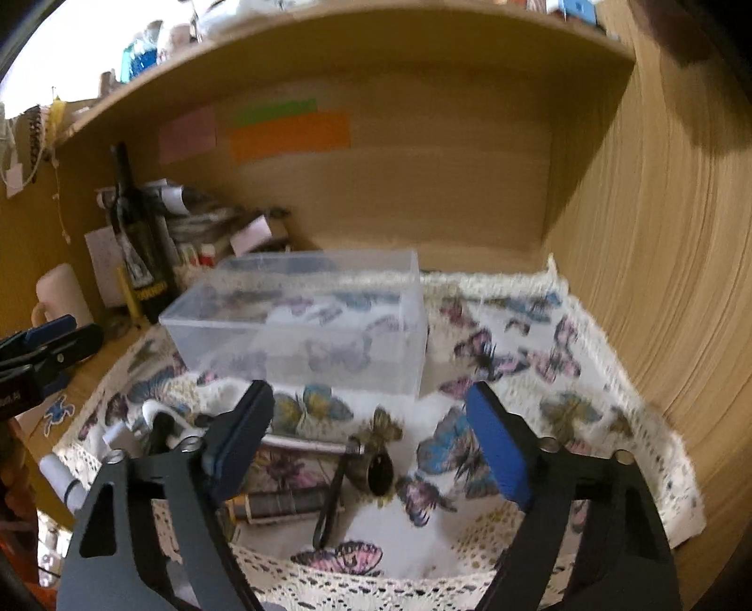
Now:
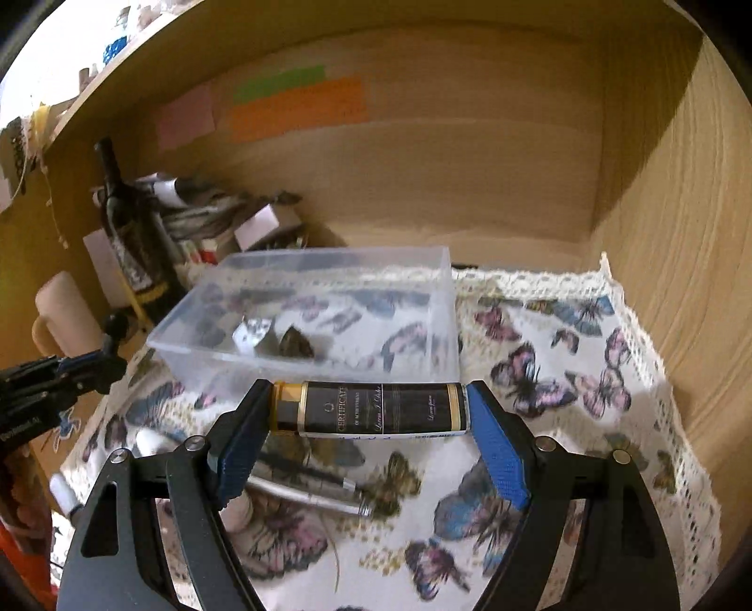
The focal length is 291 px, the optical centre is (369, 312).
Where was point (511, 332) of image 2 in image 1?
[470, 320]
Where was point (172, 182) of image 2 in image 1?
[179, 189]
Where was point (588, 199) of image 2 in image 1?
[538, 213]
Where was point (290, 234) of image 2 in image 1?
[278, 244]
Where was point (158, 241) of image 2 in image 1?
[160, 243]
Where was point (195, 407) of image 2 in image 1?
[198, 383]
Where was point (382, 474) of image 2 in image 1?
[369, 426]
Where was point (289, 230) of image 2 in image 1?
[278, 241]
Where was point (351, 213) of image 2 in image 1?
[332, 228]
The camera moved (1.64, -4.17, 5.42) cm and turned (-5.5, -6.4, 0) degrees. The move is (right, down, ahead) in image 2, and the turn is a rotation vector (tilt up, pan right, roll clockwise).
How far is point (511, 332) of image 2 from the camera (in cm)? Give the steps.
Match in image 1: (470, 320)
Lens distortion: too large to triangulate
Depth by eye ≈ 27.0 cm
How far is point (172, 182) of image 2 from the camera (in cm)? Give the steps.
Match in image 1: (179, 189)
Lens distortion: too large to triangulate
Depth by eye ≈ 28.1 cm
